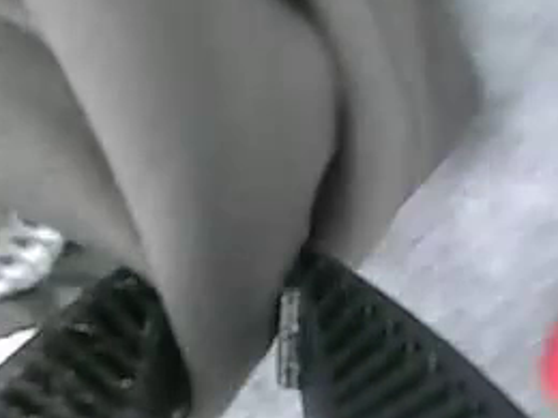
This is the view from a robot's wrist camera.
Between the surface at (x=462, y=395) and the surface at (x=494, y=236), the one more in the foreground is the surface at (x=462, y=395).
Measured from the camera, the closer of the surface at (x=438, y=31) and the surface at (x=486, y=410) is the surface at (x=486, y=410).
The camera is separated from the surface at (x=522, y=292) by 19.5 centimetres.
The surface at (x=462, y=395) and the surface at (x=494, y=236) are 9.0 centimetres apart.
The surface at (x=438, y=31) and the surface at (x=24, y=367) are 9.2 centimetres apart.
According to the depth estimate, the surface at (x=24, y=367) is 10.4 centimetres from the camera.
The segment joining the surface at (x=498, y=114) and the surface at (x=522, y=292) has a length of 4.0 centimetres.
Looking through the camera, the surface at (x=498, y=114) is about 17.6 centimetres away.
